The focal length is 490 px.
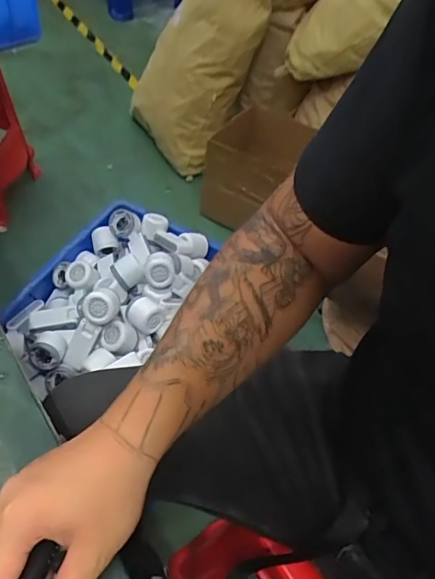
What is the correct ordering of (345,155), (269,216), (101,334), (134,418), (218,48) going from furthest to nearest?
1. (218,48)
2. (101,334)
3. (269,216)
4. (345,155)
5. (134,418)

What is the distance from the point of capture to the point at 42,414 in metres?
0.425

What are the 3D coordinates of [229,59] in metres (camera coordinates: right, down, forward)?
(0.028, -0.710, 1.689)

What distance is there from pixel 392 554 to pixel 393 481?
0.232ft

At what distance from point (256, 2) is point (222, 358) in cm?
155.1

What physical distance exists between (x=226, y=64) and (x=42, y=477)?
1.623 meters

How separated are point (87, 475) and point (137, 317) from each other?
0.614 m

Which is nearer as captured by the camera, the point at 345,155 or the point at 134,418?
the point at 134,418

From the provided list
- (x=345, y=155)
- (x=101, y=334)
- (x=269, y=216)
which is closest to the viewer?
(x=345, y=155)

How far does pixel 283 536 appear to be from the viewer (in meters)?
0.475

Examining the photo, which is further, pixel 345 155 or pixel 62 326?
pixel 62 326

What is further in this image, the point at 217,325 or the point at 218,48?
the point at 218,48

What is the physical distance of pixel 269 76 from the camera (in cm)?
189.0

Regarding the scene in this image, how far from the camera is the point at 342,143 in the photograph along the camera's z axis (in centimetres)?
36.9

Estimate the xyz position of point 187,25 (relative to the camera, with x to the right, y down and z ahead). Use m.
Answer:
(-0.104, -0.797, 1.648)

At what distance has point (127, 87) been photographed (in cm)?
243.5

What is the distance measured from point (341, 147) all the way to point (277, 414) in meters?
0.270

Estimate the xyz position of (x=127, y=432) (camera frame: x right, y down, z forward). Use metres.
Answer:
(-0.061, 0.098, 0.314)

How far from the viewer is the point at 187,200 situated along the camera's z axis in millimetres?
1851

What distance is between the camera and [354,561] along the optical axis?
0.410 metres

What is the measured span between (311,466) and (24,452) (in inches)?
10.75

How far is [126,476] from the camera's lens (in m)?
0.300

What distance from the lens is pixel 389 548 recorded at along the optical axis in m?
0.389
